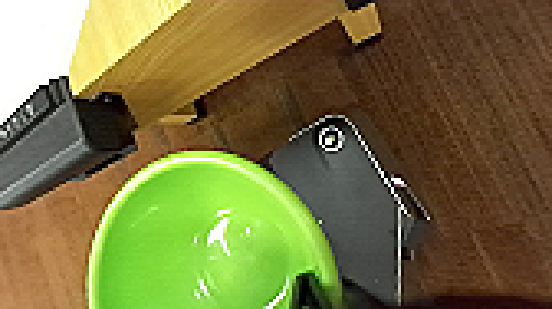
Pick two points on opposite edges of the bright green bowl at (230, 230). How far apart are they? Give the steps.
Actual size: about 11.8 cm
Opposite edges: (96, 230), (320, 230)
Size in the image = 320 - 96 = 224 px
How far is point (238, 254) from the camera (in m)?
0.174
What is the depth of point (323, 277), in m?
0.127
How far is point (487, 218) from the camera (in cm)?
79.2
